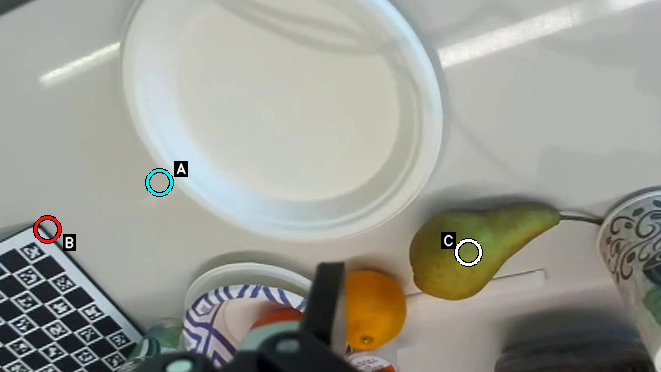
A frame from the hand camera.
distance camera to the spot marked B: 22.3 inches
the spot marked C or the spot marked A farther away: The spot marked A
